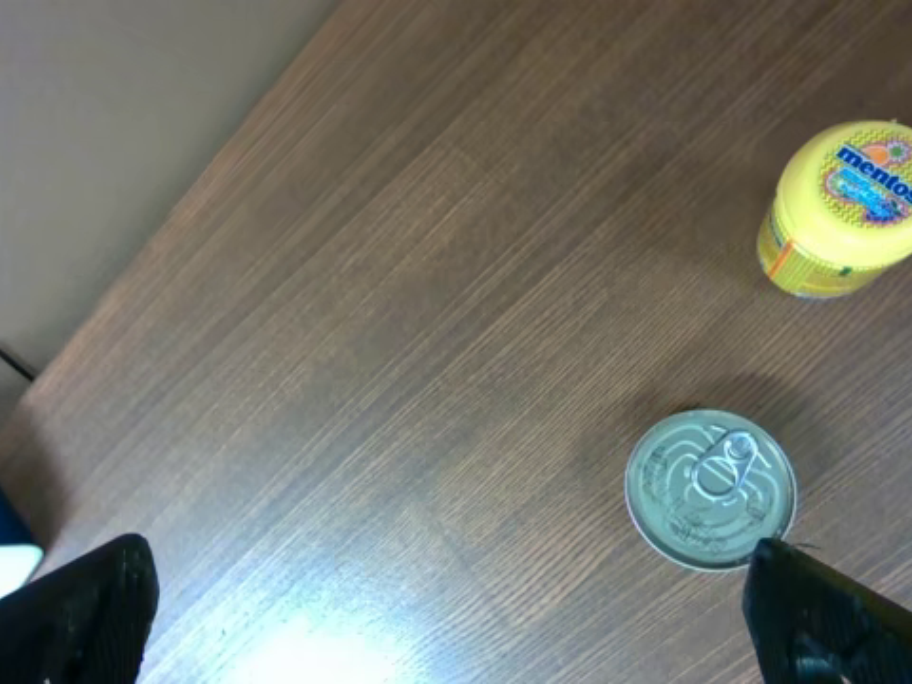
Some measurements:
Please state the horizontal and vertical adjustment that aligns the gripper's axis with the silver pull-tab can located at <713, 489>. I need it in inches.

right 4.9 in / down 4.5 in

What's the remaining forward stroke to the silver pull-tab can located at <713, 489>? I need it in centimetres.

16.5 cm

